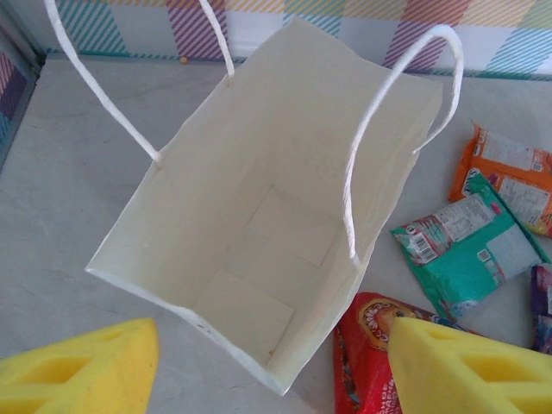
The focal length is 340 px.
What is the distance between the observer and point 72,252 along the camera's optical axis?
0.432 metres

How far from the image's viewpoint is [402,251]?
44.5 cm

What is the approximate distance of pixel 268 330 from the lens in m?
0.401

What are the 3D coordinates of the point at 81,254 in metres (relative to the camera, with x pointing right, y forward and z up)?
(-0.243, 0.431, -0.060)

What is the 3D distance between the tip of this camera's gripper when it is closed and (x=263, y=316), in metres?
0.329

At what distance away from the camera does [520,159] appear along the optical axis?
466mm

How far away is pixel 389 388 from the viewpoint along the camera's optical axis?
12.73 inches

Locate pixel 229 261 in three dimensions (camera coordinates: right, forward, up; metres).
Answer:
(-0.053, 0.433, -0.069)

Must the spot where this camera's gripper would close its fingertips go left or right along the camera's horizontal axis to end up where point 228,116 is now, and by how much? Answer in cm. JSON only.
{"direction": "left", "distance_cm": 3.1}

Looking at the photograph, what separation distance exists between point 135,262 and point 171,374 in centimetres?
24.5

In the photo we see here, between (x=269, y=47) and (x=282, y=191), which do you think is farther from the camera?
(x=282, y=191)

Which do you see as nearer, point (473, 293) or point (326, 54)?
point (326, 54)

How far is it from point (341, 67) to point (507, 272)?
335 mm

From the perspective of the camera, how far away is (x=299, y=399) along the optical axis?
37.3 centimetres

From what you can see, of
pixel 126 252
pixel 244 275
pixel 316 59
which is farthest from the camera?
pixel 244 275

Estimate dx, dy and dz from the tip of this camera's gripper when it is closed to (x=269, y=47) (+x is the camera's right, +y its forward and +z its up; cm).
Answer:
(-0.2, 14.0, 14.6)

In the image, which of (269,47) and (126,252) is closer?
(126,252)

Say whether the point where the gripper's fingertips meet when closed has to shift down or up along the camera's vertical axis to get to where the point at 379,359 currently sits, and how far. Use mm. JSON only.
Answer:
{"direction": "down", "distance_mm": 110}

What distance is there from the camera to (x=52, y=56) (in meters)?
0.574

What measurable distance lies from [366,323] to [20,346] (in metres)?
0.393

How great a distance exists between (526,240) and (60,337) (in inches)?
22.59

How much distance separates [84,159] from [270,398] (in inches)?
15.94

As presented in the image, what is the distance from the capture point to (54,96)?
1.729ft

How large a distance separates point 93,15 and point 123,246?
505 mm

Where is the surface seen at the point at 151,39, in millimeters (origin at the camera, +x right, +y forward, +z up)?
(-197, 552, 278)

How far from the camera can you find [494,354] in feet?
0.228

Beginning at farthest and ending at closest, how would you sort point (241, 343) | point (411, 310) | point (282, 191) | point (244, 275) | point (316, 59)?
point (282, 191)
point (244, 275)
point (241, 343)
point (411, 310)
point (316, 59)
